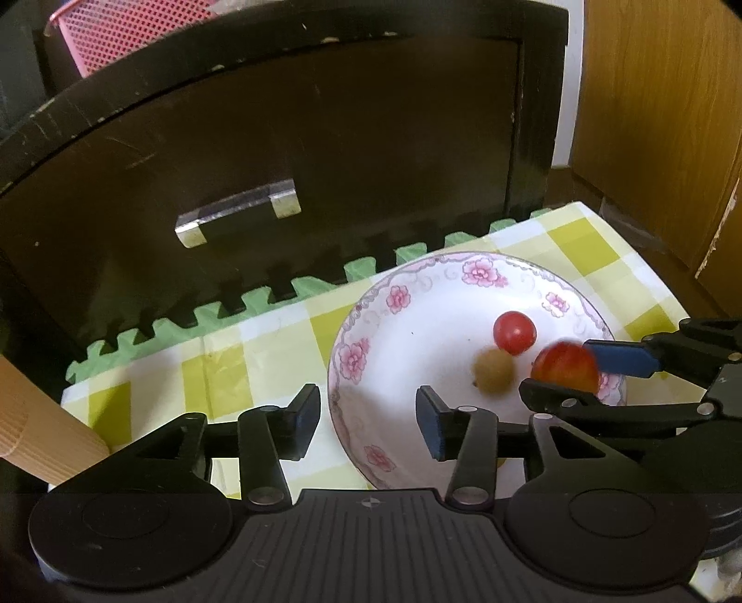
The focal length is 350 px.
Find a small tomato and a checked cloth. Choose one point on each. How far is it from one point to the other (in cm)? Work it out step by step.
Small tomato: pixel (514, 332), depth ≈ 20.9 cm
Checked cloth: pixel (222, 366), depth ≈ 24.8 cm
Offset in the image plane ≈ 20.7 cm
Depth offset = 24.8 - 20.9 = 3.9 cm
Distance = sqrt(offset in the image plane^2 + depth offset^2) = sqrt(20.7^2 + 3.9^2) = 21.1 cm
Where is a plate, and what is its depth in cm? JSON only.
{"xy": [371, 456], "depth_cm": 17.6}
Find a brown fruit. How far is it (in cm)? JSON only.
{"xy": [494, 376], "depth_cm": 21.1}
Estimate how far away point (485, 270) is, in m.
0.242
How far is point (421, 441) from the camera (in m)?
0.194
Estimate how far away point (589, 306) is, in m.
0.203
